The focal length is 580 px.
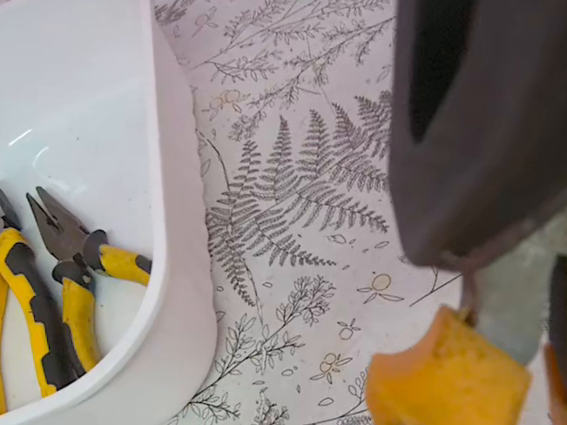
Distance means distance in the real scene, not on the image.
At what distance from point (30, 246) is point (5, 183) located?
5.9 cm

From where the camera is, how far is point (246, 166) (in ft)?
1.070

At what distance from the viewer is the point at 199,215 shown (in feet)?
0.957

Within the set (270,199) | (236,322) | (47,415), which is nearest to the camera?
(47,415)

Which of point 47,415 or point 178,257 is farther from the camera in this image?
point 178,257

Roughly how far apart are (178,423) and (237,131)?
155 mm

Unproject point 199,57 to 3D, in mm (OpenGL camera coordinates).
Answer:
(-47, 82, -394)

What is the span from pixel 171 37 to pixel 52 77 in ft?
0.248

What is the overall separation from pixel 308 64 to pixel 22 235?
0.176m

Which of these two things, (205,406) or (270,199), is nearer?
(205,406)

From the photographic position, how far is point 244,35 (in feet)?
1.271

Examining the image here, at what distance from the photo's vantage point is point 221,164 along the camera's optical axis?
33.5 cm

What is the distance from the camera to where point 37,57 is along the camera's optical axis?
1.255ft

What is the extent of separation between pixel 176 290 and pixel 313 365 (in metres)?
0.062

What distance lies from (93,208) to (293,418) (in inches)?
6.97

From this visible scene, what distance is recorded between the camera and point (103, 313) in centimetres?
30.6

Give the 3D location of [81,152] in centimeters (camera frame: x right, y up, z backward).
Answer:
(-11.5, 2.7, -38.4)

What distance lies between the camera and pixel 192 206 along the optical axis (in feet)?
0.946

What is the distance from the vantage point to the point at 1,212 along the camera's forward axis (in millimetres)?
357

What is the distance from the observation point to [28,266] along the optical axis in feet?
1.071

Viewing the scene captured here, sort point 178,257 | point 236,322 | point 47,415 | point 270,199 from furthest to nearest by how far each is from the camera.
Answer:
point 270,199 > point 236,322 > point 178,257 > point 47,415

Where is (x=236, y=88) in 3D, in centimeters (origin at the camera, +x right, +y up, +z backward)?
(-2.3, 6.1, -36.3)
